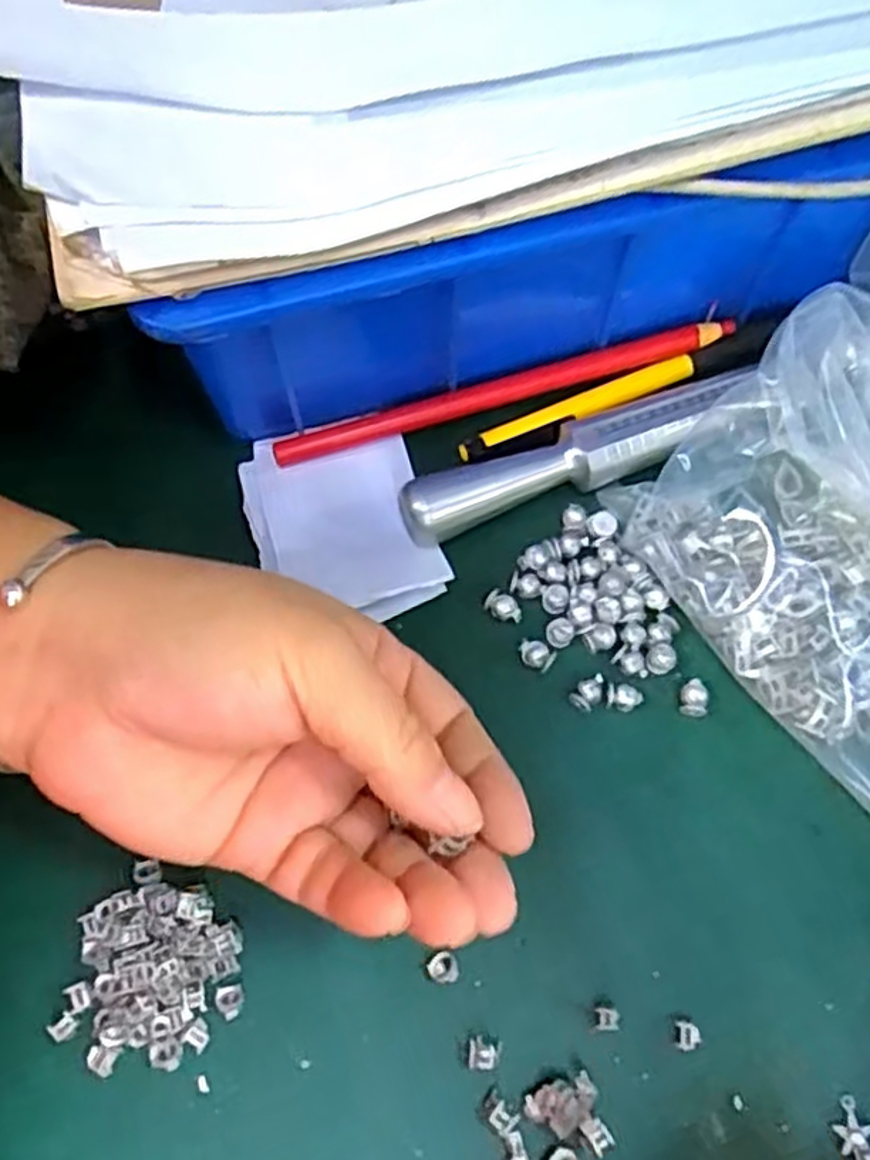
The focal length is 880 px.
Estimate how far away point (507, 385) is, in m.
0.303
